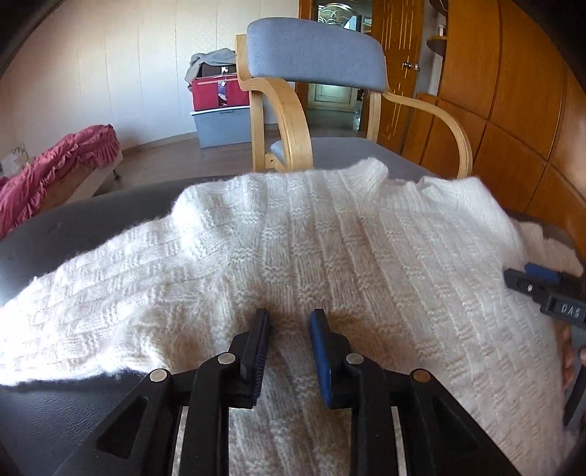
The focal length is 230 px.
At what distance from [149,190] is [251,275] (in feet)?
0.652

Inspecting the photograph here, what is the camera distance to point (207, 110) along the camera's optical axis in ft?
4.678

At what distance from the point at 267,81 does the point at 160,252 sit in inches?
13.29

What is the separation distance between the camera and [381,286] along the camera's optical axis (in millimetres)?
136

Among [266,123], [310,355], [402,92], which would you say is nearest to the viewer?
[310,355]

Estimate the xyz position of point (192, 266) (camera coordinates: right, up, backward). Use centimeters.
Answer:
(-6.1, -0.6, -13.4)

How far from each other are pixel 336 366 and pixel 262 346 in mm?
33

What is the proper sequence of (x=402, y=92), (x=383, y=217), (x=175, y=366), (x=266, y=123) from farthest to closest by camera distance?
(x=266, y=123) → (x=402, y=92) → (x=383, y=217) → (x=175, y=366)

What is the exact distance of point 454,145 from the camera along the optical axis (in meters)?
0.866

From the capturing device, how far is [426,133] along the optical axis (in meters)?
1.051

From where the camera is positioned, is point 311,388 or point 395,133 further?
point 395,133

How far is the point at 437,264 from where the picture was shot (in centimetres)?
14.9

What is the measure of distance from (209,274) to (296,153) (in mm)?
228

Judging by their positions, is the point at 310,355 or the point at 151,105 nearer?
the point at 310,355

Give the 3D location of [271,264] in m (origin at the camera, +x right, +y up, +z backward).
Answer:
(-0.011, -0.005, -0.139)

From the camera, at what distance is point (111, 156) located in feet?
3.634

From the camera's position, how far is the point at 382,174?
203 mm

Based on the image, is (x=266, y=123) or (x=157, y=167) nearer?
(x=157, y=167)

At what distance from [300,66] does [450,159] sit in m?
0.985

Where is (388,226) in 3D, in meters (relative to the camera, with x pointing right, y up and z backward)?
(0.083, 0.025, -0.174)

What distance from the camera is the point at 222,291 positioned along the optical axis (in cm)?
12.4

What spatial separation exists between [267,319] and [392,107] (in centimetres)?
219.9

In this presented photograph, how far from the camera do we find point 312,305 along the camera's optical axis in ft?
0.412
